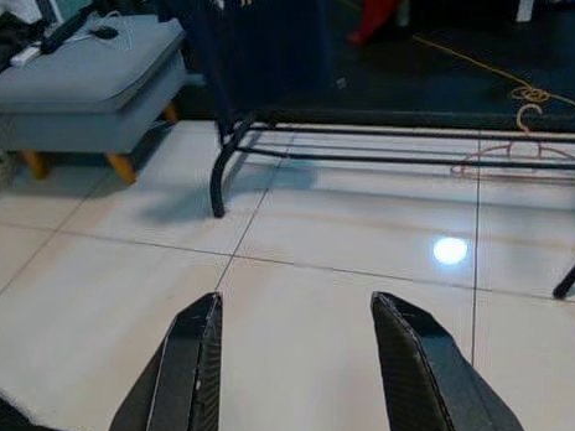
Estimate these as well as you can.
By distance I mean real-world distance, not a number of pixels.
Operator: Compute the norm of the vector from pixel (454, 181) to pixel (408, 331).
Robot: Roughly 1.28 m in a straight line.
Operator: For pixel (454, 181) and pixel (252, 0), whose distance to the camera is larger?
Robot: It would be pixel (454, 181).
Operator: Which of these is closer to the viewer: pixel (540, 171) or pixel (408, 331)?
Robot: Pretty sure it's pixel (408, 331).
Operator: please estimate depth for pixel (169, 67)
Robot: I'd say 1.47 m.
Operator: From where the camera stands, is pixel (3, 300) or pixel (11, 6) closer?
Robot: Pixel (3, 300), by the look of it.
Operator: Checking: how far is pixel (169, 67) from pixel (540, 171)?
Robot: They're about 1.04 m apart.
